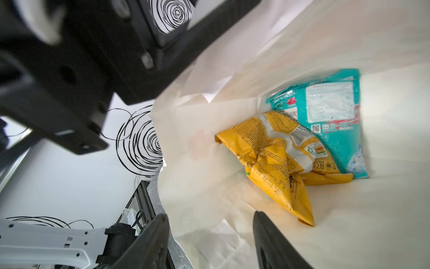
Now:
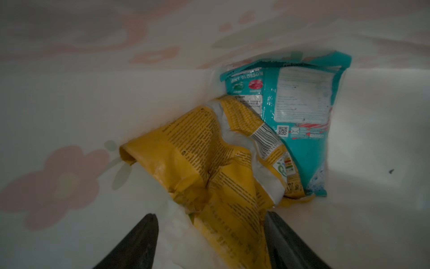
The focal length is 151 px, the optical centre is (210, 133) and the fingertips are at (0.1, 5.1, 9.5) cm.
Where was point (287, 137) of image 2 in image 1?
[320, 132]
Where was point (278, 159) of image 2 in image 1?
[308, 144]
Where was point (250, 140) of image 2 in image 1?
[286, 135]
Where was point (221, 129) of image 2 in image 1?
[265, 129]
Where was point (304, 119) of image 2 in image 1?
[332, 117]
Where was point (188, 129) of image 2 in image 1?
[245, 127]
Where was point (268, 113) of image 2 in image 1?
[302, 118]
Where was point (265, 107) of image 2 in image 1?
[299, 114]
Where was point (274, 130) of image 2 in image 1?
[309, 129]
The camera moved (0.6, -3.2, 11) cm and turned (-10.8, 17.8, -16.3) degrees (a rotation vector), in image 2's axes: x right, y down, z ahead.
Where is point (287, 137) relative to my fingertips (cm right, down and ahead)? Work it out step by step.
Match in image 1: (320, 132)
Lens distortion: small
Corrected for the turn = (320, 132) rotated by (10.8, -17.8, 16.3) degrees = (261, 126)
Disparity in x = 261 − 287 = -26 px
Pixels from centre = 261 − 210 = 51 px
Depth = (focal length × move right − pixels from centre × move ahead) ÷ disparity = (151 × 0.6 − 51 × 11) ÷ (-26) = (90.6 − 561) ÷ (-26) = -470.4 ÷ (-26) = 18.1 cm
Right of the camera = (x − centre x) × depth ÷ focal length = (287 − 210) × 18.1 ÷ 151 = 9.2 cm
Down from the camera = (y − centre y) × depth ÷ focal length = (137 − 133) × 18.1 ÷ 151 = 0.5 cm
Offset = (right, down, depth) − fingertips = (9.2, 0.5, 18.1) − (0.1, 5.1, 9.5) = (9.1, -4.6, 8.6) cm
Is that point where the fingertips would close? no
